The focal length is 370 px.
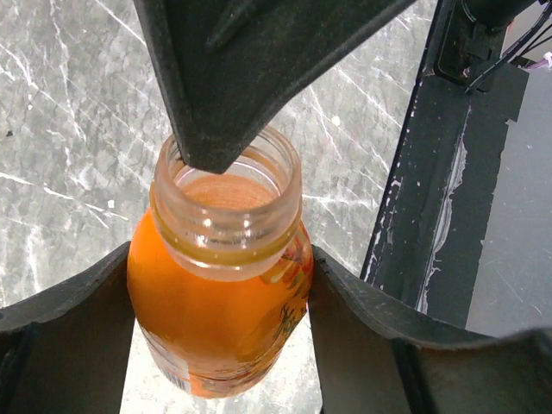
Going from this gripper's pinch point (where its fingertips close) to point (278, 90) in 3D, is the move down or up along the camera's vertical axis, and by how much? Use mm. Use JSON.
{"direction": "up", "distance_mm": 44}

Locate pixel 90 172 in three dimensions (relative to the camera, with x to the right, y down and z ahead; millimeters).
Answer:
(-177, -33, 340)

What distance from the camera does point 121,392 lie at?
0.112 meters

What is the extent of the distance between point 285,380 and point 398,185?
23.1 centimetres

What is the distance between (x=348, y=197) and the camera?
15.57 inches

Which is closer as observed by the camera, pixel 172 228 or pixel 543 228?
pixel 172 228

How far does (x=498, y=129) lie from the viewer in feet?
1.454

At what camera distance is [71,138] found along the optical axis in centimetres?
34.1

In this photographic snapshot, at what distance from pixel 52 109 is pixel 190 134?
1.090 ft

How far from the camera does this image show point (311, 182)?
388 mm

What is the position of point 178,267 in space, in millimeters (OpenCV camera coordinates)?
(-27, 16, 99)

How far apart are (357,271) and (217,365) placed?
0.293 metres

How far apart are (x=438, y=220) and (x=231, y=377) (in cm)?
34.7

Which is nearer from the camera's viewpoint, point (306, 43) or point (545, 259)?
point (306, 43)

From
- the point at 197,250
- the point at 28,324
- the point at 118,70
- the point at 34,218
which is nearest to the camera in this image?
the point at 28,324

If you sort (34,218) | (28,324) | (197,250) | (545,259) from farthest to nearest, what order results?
1. (545,259)
2. (34,218)
3. (197,250)
4. (28,324)

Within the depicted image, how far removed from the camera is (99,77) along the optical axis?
1.164 ft

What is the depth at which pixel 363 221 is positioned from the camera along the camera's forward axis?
0.396m

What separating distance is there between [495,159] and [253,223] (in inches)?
17.02

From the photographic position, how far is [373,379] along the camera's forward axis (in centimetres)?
7.7

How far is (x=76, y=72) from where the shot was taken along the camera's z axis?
0.350 m

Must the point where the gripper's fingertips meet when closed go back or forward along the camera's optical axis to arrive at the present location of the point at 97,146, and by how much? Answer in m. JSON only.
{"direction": "forward", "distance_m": 0.197}

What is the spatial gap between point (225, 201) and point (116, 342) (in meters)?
0.054

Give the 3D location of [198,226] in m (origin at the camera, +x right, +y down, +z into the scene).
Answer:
(-0.018, 0.005, 0.086)

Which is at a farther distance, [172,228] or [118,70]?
[118,70]

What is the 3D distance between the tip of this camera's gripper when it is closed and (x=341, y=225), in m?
0.256

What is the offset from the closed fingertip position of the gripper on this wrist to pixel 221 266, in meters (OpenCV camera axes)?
(0.006, -0.004, -0.057)
